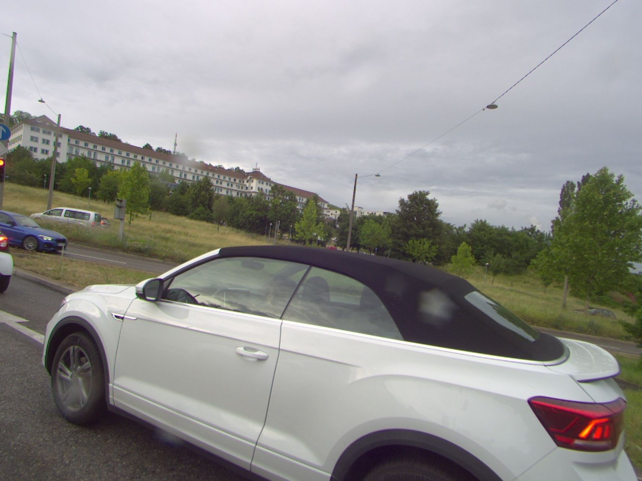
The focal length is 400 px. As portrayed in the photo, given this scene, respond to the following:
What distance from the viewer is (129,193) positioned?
43590mm

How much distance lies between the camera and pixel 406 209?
3162 inches

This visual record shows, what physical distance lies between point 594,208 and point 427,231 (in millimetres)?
48233

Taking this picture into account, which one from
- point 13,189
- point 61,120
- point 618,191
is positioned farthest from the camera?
point 13,189

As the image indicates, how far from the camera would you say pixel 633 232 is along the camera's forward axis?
25342 mm

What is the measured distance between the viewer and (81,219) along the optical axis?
28934mm

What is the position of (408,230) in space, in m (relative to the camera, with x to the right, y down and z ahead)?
(17.05, -1.82, 77.79)

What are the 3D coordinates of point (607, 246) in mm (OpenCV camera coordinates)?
(19137, 399, 27153)

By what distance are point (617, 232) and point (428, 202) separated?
5157 centimetres

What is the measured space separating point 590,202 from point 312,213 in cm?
2793

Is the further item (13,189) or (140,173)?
(13,189)

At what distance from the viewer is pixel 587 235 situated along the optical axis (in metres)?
30.0

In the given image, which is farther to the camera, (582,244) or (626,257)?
(582,244)

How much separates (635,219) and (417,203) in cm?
5362

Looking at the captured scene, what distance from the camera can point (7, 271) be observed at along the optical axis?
271 inches

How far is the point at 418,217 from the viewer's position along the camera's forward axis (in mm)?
76649

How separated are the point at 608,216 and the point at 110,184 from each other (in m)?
77.8

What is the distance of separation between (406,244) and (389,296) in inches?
2796

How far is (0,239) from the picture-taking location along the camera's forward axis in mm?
6886

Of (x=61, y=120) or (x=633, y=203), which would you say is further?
(x=61, y=120)

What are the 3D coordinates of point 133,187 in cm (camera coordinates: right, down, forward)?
(-2138, -580, 4443)

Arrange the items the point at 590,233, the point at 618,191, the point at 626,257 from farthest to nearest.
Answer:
1. the point at 590,233
2. the point at 618,191
3. the point at 626,257

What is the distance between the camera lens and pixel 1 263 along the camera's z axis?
6.80 meters
